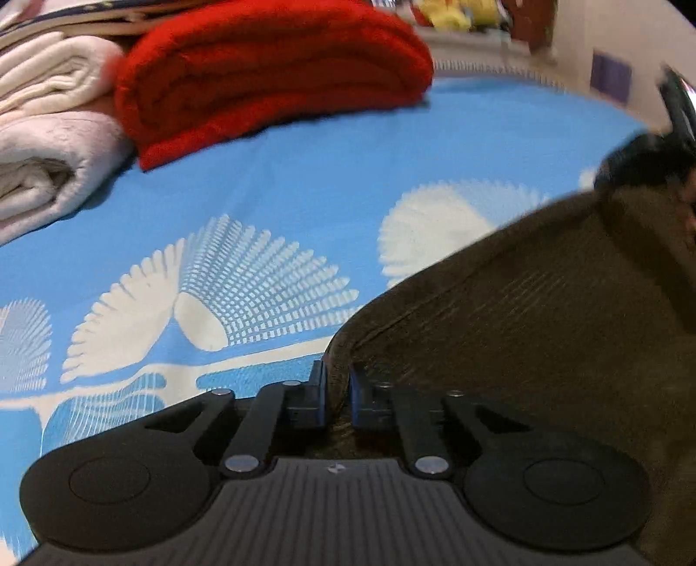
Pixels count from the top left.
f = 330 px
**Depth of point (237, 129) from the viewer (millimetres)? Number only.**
480

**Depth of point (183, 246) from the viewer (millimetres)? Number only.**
296

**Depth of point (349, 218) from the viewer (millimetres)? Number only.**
307

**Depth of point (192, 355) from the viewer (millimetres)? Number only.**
209

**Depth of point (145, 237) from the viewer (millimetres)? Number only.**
319

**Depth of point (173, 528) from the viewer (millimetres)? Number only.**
38

